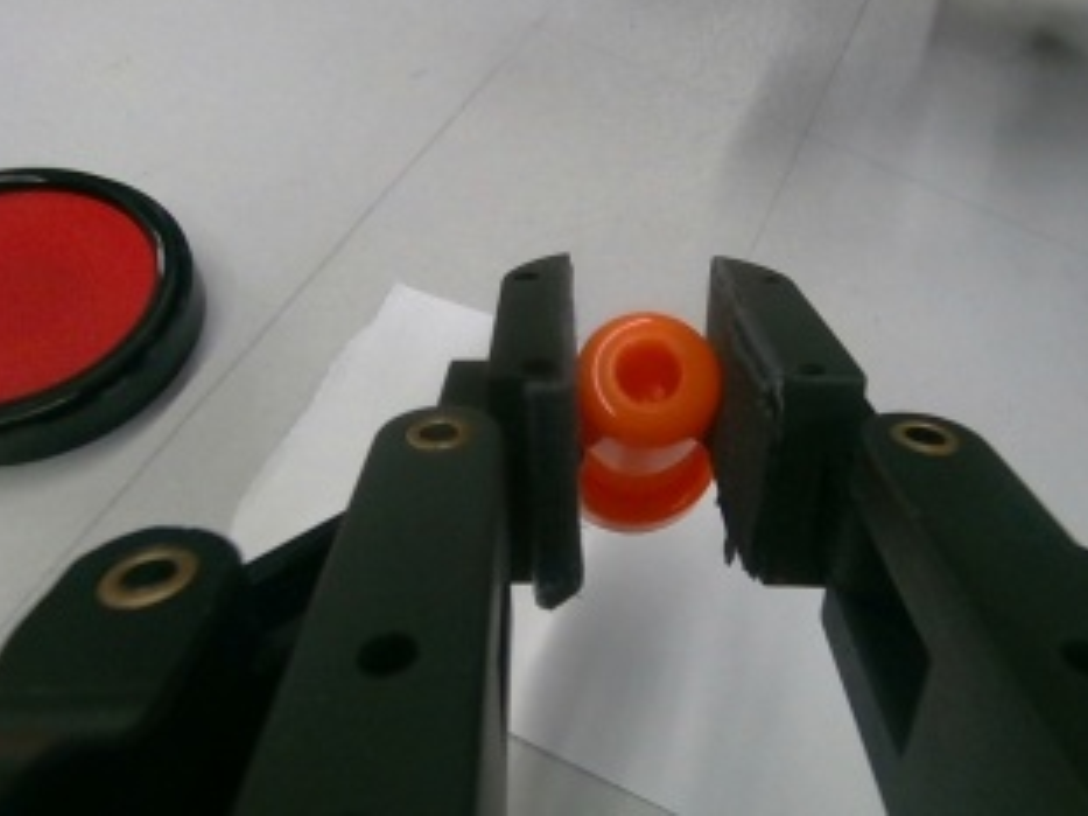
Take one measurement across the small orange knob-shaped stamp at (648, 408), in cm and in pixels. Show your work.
True size: about 2.9 cm
Opposite edges: (648, 313), (648, 527)
Apparent size = 527 - 313 = 214 px
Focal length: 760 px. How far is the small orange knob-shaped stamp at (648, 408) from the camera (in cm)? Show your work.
Distance = focal length * true size / apparent size = 760 * 2.9 / 214 = 10.3 cm
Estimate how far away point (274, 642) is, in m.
0.064
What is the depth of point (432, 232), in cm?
19.1
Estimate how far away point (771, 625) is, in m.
0.151
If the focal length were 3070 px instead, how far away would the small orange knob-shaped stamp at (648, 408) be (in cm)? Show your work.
Distance = focal length * true size / apparent size = 3070 * 2.9 / 214 = 41.6 cm
